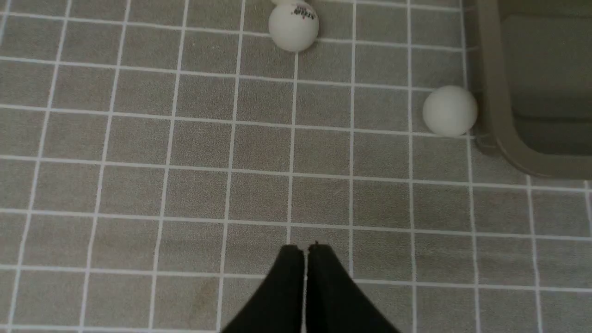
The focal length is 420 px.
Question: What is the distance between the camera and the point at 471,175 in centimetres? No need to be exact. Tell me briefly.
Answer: Estimated at 35 centimeters.

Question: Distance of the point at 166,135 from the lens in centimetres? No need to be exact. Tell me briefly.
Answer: Approximately 34 centimeters.

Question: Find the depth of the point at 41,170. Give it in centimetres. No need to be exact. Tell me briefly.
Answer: 32 centimeters, roughly.

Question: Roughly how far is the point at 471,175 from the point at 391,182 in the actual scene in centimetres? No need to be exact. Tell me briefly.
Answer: roughly 7 centimeters

